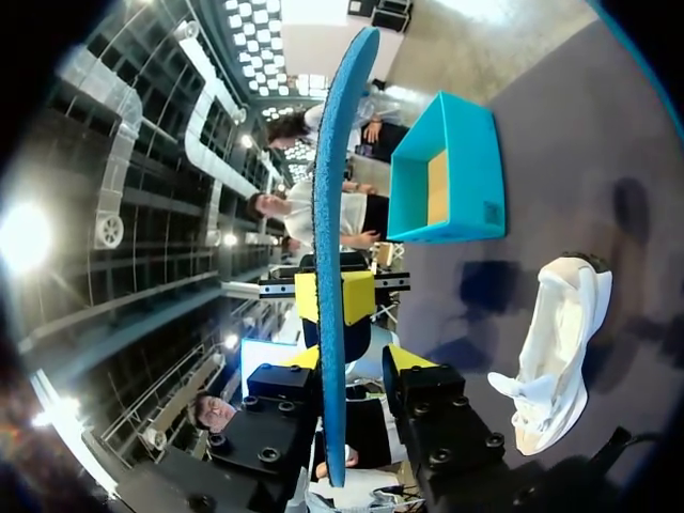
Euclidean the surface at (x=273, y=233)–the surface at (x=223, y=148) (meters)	3.39
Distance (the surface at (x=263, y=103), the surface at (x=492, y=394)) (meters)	8.09
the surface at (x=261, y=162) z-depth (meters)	6.68
